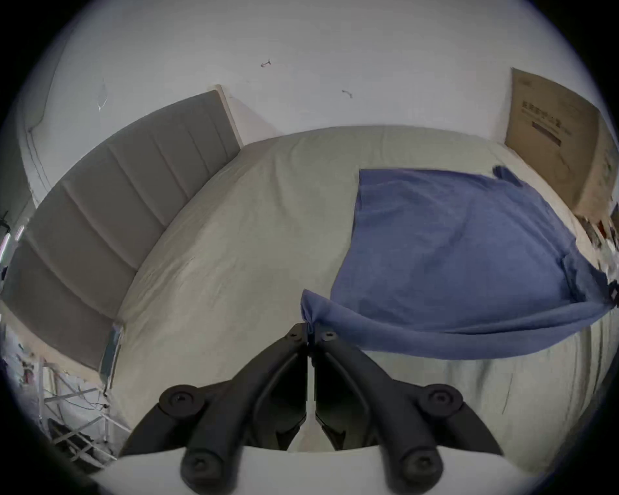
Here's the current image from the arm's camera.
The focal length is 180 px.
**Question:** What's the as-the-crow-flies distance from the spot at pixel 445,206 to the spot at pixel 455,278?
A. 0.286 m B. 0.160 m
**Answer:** B

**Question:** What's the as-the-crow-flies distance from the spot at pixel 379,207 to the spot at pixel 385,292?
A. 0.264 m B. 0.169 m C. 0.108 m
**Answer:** B

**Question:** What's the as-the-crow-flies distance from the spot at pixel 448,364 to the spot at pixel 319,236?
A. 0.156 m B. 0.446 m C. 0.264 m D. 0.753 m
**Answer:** C

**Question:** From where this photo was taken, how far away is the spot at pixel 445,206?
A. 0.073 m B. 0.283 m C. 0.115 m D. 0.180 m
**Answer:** B

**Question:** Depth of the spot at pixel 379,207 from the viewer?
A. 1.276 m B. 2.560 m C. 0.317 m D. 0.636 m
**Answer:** C

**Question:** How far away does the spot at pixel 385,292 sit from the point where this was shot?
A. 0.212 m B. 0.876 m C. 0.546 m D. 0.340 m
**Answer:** A

